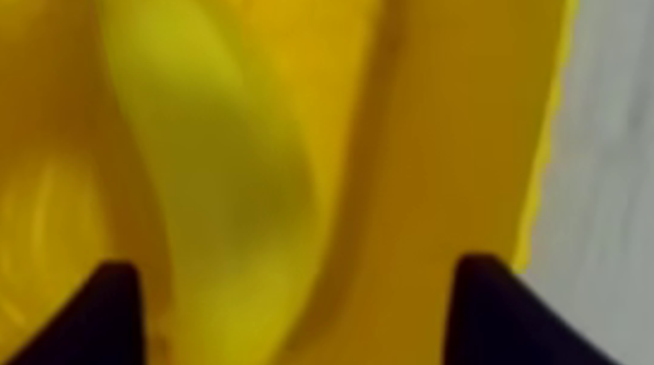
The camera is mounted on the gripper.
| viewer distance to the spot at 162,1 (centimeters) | 35.8 |
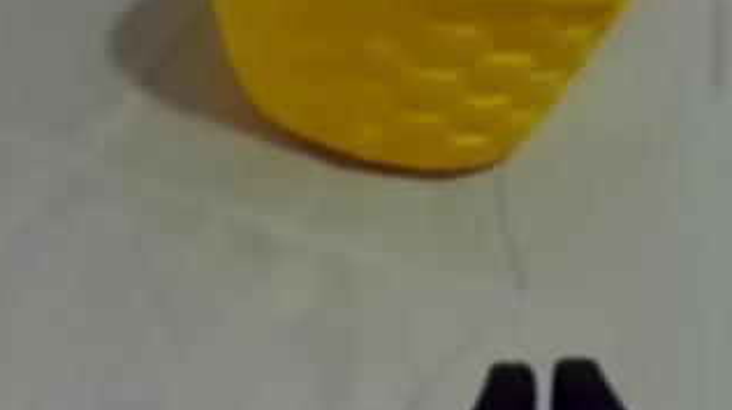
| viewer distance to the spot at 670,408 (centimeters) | 32.1 |
